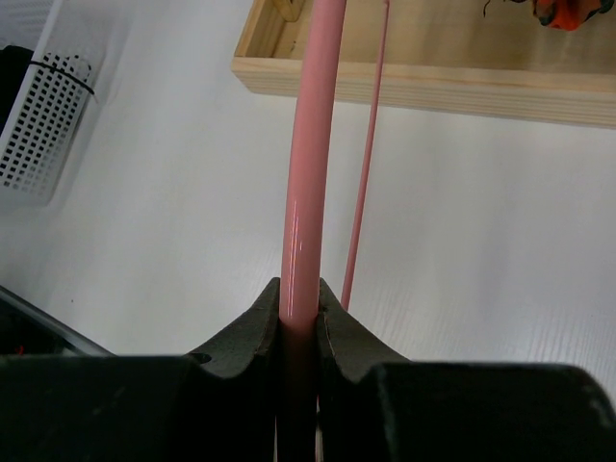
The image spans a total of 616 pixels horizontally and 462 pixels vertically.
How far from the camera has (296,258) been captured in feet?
0.33

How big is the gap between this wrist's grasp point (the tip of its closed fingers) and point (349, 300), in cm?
22.5

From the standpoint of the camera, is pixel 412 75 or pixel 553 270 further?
pixel 412 75

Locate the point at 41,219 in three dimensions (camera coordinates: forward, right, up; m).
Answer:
(0.571, -0.407, 0.022)

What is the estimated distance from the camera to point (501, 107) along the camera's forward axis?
332 millimetres

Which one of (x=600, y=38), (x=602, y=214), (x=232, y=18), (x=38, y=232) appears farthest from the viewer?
(x=38, y=232)

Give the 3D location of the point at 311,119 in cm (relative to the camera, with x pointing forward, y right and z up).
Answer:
(10.5, 0.1, 3.2)

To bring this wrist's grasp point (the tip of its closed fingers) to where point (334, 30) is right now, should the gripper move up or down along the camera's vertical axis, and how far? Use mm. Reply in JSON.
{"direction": "up", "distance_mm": 81}

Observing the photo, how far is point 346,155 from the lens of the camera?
1.312 feet

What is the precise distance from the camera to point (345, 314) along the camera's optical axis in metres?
0.10

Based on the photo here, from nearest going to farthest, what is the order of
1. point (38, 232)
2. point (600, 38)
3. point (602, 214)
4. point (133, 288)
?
1. point (602, 214)
2. point (600, 38)
3. point (133, 288)
4. point (38, 232)

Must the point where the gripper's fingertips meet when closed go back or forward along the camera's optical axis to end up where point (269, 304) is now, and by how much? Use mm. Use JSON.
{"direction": "back", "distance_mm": 38}

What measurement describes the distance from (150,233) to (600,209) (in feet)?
1.55

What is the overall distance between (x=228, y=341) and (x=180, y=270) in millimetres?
389

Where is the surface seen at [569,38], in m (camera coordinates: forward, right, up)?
(0.337, 0.236, 0.178)

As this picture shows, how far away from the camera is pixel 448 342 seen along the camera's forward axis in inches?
12.78

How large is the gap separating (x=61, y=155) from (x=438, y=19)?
0.55 meters

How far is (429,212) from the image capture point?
354mm

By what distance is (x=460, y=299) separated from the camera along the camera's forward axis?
0.33 meters

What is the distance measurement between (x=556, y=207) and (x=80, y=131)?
0.64m

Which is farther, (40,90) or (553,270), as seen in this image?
(40,90)

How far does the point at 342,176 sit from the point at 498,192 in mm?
149

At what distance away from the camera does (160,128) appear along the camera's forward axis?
51.6 centimetres

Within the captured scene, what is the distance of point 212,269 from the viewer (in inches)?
17.05

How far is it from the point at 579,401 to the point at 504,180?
34.5 centimetres

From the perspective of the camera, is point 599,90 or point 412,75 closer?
point 599,90

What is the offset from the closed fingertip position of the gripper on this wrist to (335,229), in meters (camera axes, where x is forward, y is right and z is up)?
(0.237, 0.032, 0.025)
